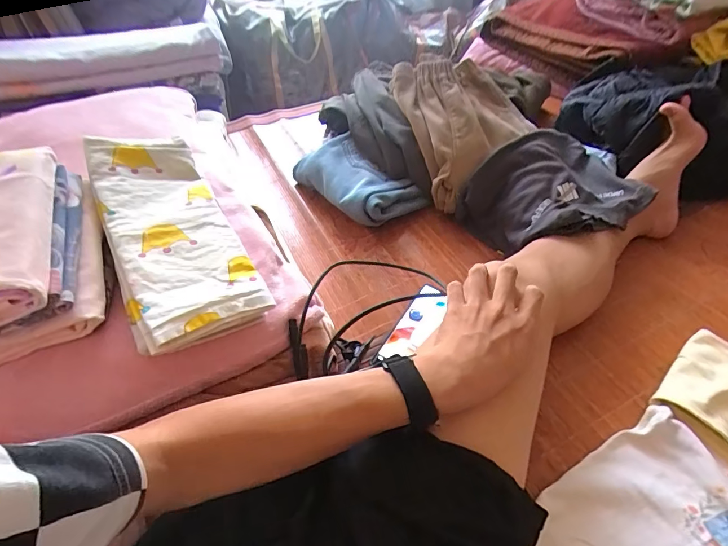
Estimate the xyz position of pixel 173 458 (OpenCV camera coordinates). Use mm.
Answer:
(-136, 132, 295)

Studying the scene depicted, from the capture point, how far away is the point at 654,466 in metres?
0.462

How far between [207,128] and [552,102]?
0.833 metres

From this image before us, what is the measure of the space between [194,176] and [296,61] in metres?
1.492

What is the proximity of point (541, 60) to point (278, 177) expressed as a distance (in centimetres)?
80.8

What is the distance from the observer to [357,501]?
37.0 centimetres

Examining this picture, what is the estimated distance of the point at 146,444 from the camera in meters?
0.296

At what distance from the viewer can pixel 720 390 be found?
1.684 ft

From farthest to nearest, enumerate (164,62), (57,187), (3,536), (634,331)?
1. (164,62)
2. (634,331)
3. (57,187)
4. (3,536)

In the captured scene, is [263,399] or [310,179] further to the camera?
[310,179]

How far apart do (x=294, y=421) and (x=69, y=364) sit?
273 mm

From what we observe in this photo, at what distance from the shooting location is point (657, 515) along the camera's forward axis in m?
0.430

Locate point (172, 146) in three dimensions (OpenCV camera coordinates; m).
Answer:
(-0.263, -0.173, 0.566)

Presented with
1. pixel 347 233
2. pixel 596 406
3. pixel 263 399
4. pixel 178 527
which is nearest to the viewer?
pixel 263 399

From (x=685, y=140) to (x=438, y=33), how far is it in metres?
1.987

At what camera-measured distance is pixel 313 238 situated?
2.449ft

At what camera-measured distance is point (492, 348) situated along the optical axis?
14.76 inches

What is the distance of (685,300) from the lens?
650 mm

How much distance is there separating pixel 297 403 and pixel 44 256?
289 millimetres

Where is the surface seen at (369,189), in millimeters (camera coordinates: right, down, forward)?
(9, -147, 730)

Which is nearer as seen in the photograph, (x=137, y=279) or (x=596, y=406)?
(x=137, y=279)

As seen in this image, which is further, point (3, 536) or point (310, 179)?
point (310, 179)

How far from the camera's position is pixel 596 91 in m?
0.910
